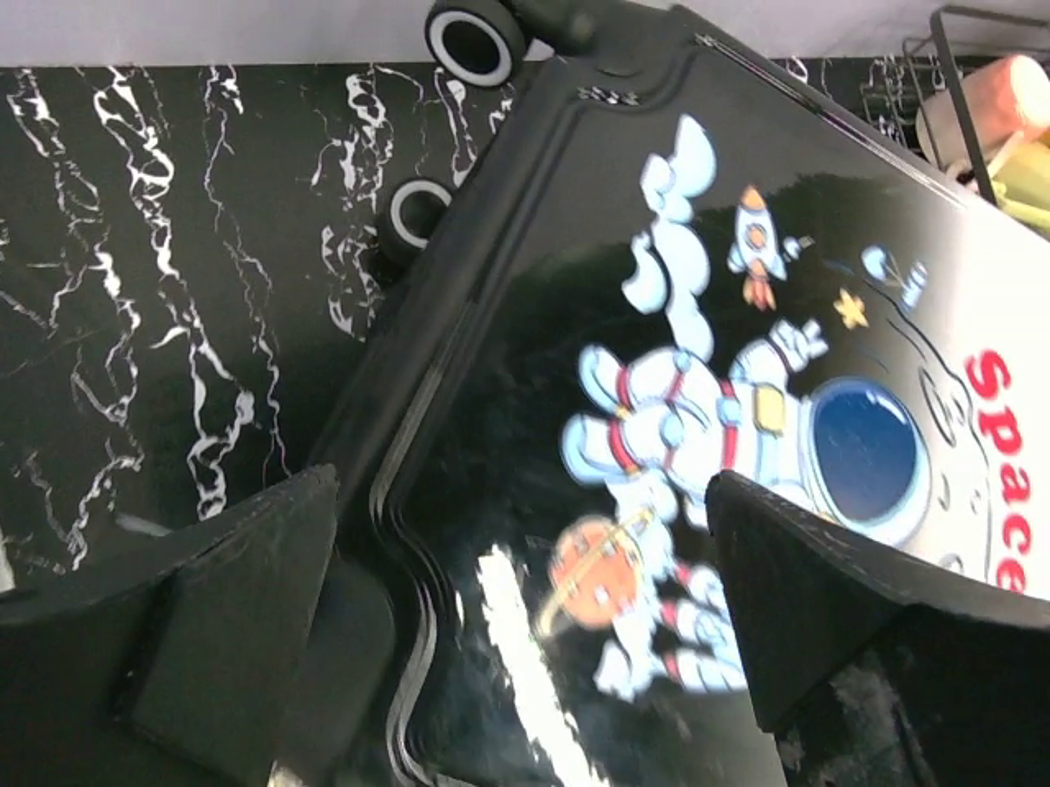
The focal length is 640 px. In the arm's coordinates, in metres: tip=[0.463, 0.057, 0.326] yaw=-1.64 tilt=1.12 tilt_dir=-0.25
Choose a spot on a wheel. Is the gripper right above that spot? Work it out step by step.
Wheel: at (476, 40)
Spot straight below the gripper: (436, 503)
Gap right in the image ≈ 0.020 m
Gap up in the image ≈ 0.240 m
Image right, in the arm's axes = (cos(yaw), sin(yaw)) = (cos(-1.64), sin(-1.64)) = (-0.069, -0.998)
Image up, in the arm's axes = (-sin(yaw), cos(yaw)) = (0.998, -0.069)
Move = gap right · image right + gap up · image up = 0.020 · (-0.069, -0.998) + 0.240 · (0.998, -0.069) = (0.238, -0.037) m
Target = tip + move = (0.463, 0.057) + (0.238, -0.037) = (0.701, 0.020) m
Distance to move = √(0.238² + (-0.037)²) = 0.241 m
Lined up (within 0.02 m)? 0.241 ≥ 0.02, so no
